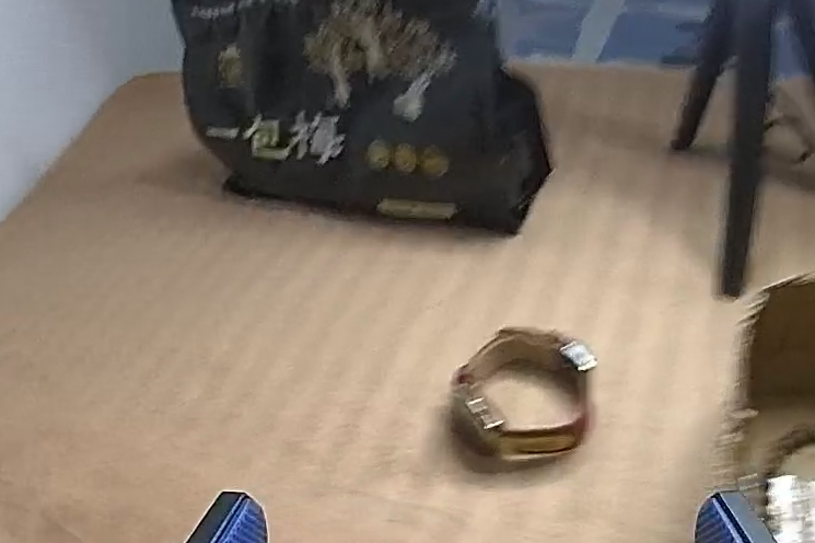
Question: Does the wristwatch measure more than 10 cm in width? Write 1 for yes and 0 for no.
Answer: 0

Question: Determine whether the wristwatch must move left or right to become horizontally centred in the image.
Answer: left

